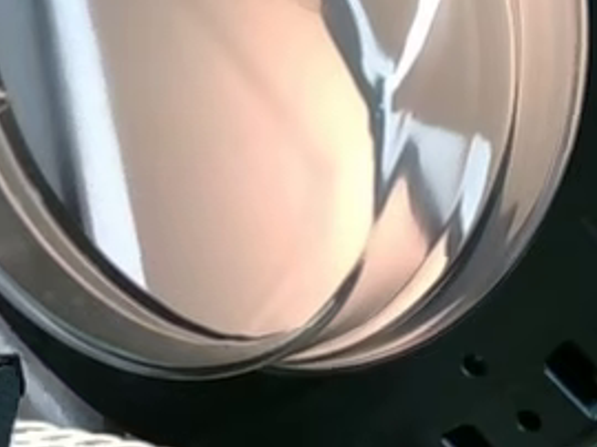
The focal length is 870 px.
Prompt: Tell me the distance from the camera to pixel (204, 437). (Unit: inches)
Response: Relative to the camera, pixel (204, 437) sits at a depth of 16.8 inches.

Prompt: How far back from the lens is pixel (575, 399) (inches)?
Response: Judging by eye, pixel (575, 399) is 13.2 inches from the camera.

Prompt: In this picture, how far from the camera is pixel (560, 299) (inches)?
Response: The camera's distance to pixel (560, 299) comes out to 12.6 inches.

Prompt: Is pixel (379, 226) or is pixel (304, 392) the farther one from the camera?
Response: Ranking pixel (379, 226) and pixel (304, 392) by depth, the farther comes out as pixel (304, 392).

Prompt: How far apart, point to point, are pixel (560, 299) and pixel (379, 226) (inches)?
Response: Pixel (560, 299) and pixel (379, 226) sit about 2.8 inches from each other.

